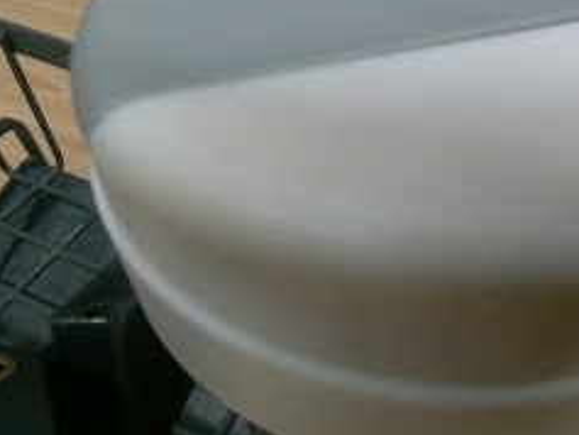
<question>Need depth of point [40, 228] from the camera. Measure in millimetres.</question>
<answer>211</answer>
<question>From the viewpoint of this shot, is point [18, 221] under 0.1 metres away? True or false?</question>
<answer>False.</answer>
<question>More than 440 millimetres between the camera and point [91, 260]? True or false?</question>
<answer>False.</answer>
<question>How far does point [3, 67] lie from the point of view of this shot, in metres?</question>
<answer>0.339</answer>
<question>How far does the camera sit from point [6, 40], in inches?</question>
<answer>7.0</answer>
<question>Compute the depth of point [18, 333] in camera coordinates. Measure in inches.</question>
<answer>7.6</answer>
